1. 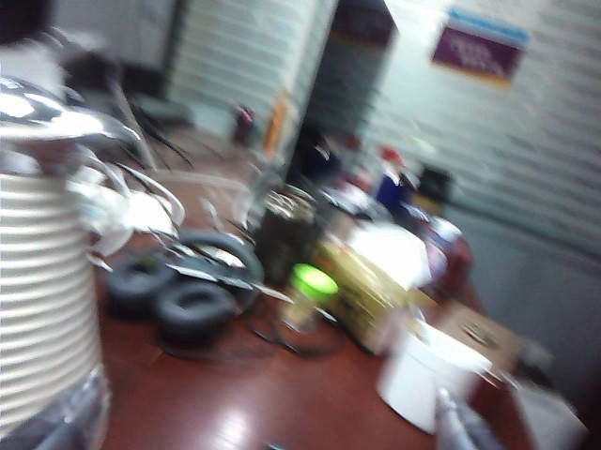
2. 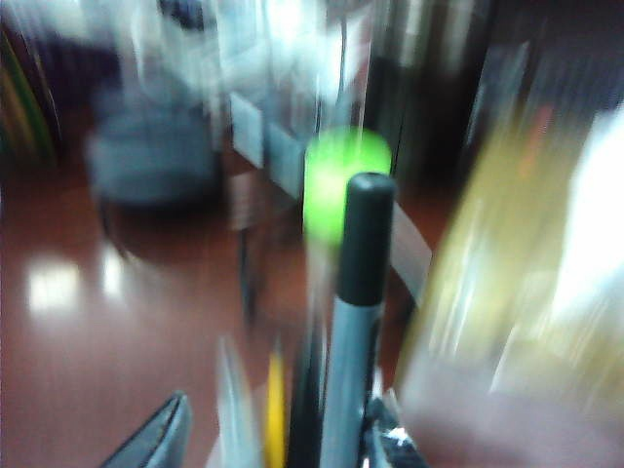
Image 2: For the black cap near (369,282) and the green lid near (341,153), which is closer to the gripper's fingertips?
The black cap.
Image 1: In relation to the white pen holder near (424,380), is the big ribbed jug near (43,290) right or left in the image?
Left.
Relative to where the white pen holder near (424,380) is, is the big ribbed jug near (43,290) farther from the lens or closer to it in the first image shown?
Closer.
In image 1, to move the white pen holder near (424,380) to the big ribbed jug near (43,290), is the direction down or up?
Up.
